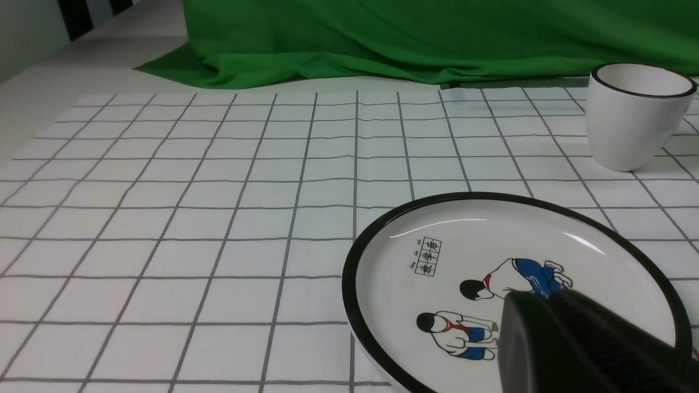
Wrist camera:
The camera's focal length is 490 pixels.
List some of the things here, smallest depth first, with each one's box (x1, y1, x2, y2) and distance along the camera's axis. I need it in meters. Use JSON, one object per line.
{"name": "white plate", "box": [342, 193, 691, 393], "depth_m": 0.306}
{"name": "white cup", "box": [585, 63, 697, 171], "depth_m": 0.378}
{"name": "green cloth", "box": [137, 0, 699, 88], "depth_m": 0.610}

